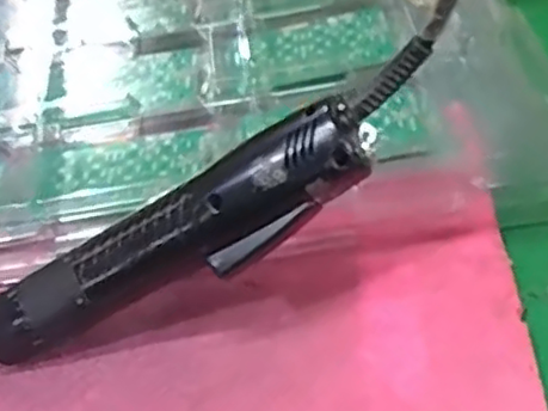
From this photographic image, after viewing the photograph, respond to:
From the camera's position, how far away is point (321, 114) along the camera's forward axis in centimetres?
30.5

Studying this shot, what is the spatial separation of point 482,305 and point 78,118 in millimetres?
233

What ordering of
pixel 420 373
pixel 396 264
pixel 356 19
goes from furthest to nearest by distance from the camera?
pixel 356 19 > pixel 396 264 > pixel 420 373

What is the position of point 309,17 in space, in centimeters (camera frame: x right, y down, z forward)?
(2.2, -11.6, 47.0)

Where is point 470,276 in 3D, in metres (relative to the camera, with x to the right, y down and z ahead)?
(0.095, 0.034, 0.368)

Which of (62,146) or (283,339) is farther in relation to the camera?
(62,146)

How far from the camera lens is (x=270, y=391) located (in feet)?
1.132

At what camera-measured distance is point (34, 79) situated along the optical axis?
1.475 feet

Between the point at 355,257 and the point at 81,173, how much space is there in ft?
0.498

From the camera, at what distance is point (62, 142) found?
1.348ft

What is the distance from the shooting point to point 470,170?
0.394 m

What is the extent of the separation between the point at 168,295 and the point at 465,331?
0.467 ft

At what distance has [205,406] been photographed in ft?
1.125

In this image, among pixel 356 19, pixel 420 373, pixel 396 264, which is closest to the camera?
pixel 420 373

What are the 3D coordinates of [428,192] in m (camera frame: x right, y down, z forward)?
(0.078, -0.006, 0.387)

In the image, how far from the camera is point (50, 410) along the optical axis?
1.138 feet

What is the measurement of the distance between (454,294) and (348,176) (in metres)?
0.096

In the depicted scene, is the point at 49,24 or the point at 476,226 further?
the point at 49,24

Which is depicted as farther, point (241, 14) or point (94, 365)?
point (241, 14)

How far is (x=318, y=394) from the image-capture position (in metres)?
0.341

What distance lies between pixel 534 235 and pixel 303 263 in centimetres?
11.6

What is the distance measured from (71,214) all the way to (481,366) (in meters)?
0.213

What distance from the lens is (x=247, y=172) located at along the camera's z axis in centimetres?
31.1
